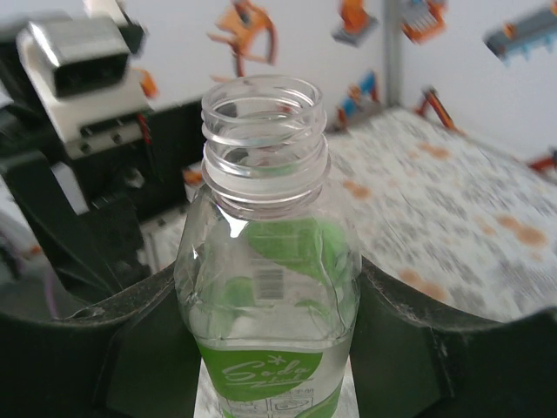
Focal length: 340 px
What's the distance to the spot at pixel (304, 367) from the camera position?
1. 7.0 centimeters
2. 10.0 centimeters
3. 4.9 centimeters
2
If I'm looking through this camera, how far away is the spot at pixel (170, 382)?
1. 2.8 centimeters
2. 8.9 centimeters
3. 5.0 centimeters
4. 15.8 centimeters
2
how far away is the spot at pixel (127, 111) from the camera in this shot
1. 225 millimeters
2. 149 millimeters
1
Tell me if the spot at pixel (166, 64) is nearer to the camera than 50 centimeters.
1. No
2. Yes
1
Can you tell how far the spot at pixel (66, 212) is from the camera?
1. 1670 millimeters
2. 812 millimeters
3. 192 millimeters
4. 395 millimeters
3
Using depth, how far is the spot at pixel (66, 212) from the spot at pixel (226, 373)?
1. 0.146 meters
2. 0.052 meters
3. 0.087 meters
1
